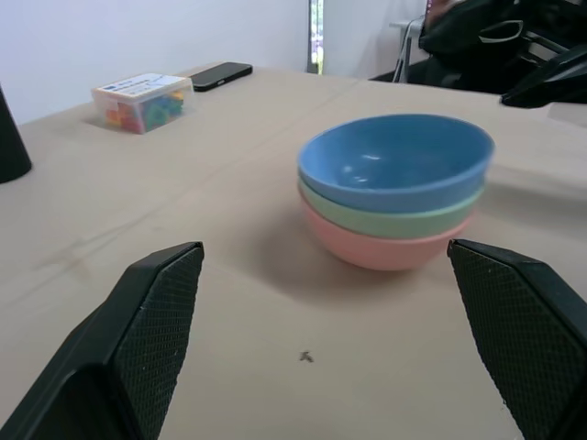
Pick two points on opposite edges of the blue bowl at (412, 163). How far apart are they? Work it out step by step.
Real size: about 12.8 cm
Opposite edges: (298, 163), (488, 163)
Size in the image = 488 - 298 = 190 px
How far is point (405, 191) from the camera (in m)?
0.215
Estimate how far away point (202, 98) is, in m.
0.676
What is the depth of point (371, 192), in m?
0.221
